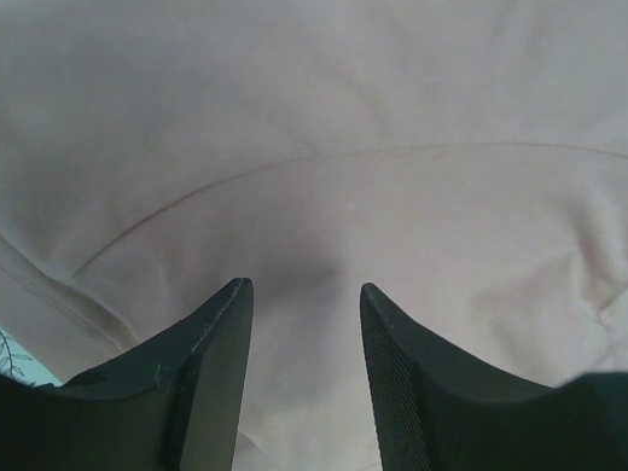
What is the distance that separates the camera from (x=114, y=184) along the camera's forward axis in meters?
0.149

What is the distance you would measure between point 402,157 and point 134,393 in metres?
0.128

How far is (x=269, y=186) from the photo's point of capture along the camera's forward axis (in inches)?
6.42

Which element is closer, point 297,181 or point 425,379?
point 425,379

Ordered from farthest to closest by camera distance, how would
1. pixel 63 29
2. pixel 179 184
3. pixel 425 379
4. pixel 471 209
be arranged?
pixel 471 209, pixel 179 184, pixel 63 29, pixel 425 379

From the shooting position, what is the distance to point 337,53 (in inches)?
5.83

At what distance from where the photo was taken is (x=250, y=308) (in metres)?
0.144

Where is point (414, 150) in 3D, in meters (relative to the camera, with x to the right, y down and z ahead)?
(0.036, -0.030, 0.168)

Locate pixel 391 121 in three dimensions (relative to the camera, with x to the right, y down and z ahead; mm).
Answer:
(26, -39, 161)

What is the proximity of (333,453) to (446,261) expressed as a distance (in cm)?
10.2

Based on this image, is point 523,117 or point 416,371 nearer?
point 416,371

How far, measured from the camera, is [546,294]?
210 mm

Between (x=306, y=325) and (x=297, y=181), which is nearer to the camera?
(x=297, y=181)

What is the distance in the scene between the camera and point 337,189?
0.168 meters

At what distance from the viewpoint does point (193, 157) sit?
0.501ft

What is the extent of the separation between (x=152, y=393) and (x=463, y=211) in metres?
0.146

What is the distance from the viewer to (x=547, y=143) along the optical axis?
0.581 feet

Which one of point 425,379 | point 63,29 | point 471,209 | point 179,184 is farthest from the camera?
point 471,209

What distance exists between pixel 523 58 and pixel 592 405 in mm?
155

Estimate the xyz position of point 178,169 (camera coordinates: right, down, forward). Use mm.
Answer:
(-44, -21, 153)

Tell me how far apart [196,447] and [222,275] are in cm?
9.6

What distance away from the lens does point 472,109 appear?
0.165 metres

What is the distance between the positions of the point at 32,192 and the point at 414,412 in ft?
0.427
